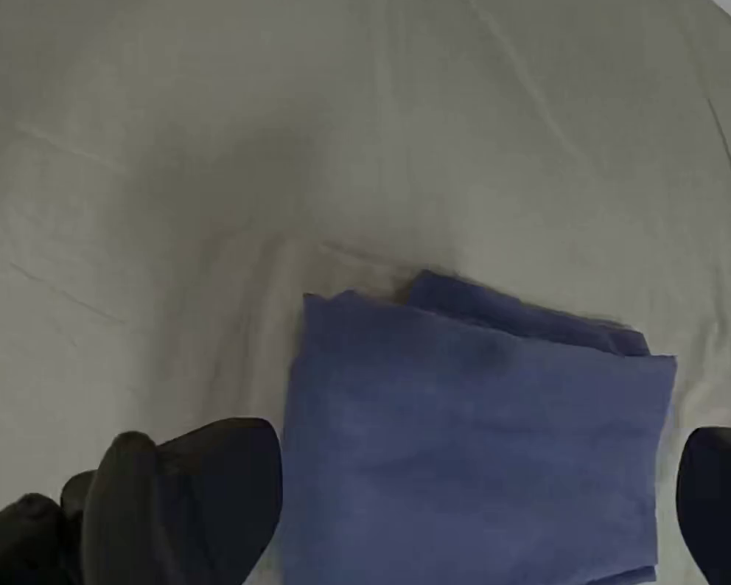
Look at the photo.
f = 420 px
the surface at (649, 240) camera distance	11.0 in.
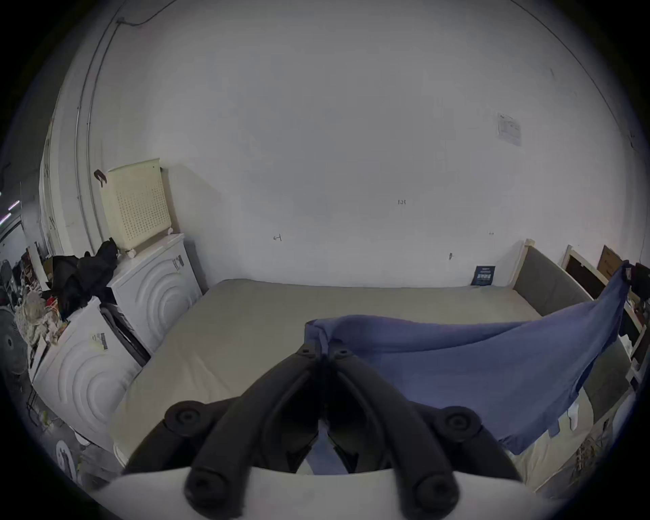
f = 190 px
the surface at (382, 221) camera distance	36.1 in.
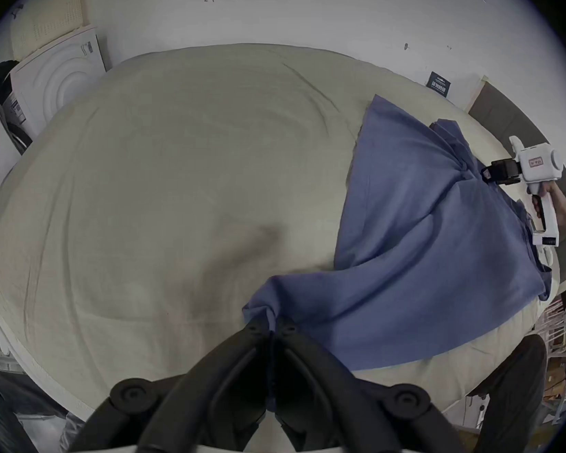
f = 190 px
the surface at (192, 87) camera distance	10.0 in.
